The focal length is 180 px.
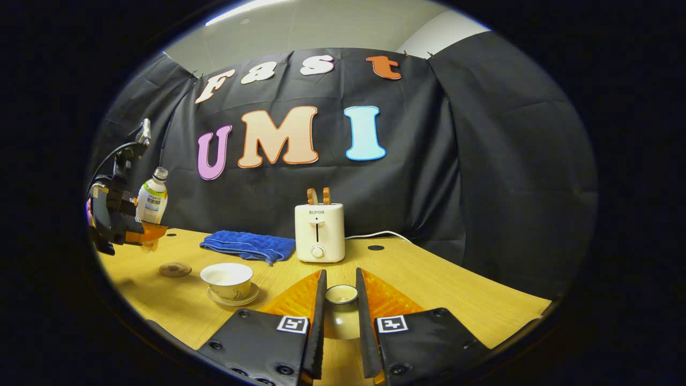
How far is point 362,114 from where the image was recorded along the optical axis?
80.1cm

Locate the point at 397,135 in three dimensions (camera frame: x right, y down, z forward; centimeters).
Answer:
(28.2, -35.3, 79.0)

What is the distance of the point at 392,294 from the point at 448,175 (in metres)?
0.824

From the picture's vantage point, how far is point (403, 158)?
2.509ft

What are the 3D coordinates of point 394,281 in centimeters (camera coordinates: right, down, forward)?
(11.3, 20.9, 32.3)

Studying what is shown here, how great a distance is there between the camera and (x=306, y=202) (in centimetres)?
80.7

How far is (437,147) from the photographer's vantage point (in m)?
0.741

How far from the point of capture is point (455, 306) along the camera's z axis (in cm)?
18.1

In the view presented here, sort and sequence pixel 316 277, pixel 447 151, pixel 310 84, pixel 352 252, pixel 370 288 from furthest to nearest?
1. pixel 310 84
2. pixel 447 151
3. pixel 352 252
4. pixel 316 277
5. pixel 370 288

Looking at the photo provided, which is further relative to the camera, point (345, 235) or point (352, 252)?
point (345, 235)

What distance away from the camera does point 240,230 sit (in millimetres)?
780

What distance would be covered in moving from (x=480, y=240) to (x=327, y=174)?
0.806 metres

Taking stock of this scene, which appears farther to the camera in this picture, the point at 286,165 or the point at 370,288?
the point at 286,165

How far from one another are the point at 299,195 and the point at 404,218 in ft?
1.698

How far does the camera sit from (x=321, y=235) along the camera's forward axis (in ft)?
1.473

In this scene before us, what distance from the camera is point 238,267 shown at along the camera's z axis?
25.4 cm

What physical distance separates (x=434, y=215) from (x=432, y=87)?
855 mm

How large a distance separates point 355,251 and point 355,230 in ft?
0.719

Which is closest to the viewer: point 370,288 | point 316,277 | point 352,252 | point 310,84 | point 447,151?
point 370,288

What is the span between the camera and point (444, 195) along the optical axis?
2.392 ft

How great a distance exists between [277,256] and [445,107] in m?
1.144

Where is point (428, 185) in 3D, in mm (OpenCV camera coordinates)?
(409, -61, 743)

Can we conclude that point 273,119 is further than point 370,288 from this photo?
Yes
